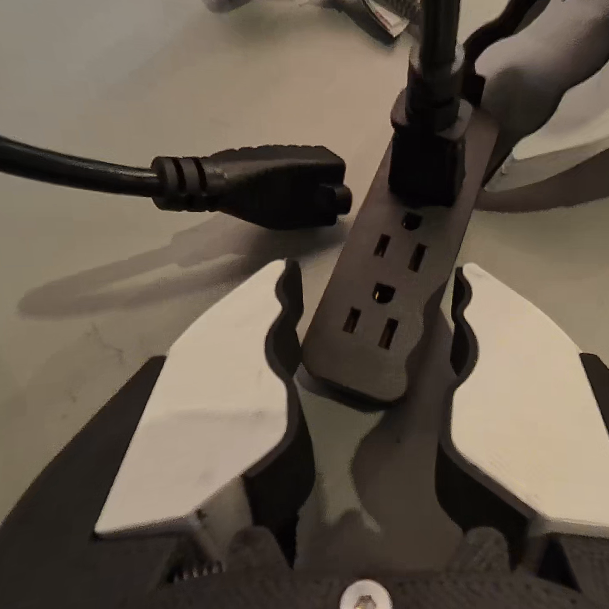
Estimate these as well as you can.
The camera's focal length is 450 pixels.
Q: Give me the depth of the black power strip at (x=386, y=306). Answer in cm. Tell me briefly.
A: Roughly 14.8cm.
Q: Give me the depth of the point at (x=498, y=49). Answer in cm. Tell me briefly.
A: Roughly 19.8cm.
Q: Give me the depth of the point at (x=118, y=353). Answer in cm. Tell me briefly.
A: Roughly 18.6cm.
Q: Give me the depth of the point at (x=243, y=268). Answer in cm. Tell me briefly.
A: Roughly 18.8cm.
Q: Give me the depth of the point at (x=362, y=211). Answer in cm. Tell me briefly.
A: Roughly 15.9cm.
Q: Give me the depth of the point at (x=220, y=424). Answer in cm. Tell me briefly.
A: Roughly 8.0cm.
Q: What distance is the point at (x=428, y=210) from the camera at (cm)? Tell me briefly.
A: Around 15.5cm.
